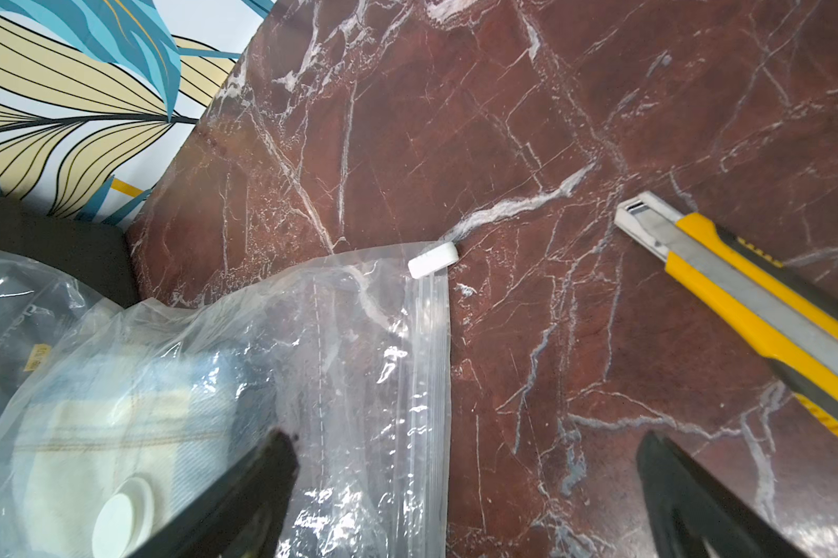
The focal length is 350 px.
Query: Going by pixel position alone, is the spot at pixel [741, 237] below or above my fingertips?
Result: above
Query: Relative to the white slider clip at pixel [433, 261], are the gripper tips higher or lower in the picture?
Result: lower
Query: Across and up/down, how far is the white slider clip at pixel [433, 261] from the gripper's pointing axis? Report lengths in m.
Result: 0.021 metres left, then 0.022 metres down
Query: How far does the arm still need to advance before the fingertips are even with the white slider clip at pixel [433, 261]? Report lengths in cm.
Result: 13.9 centimetres
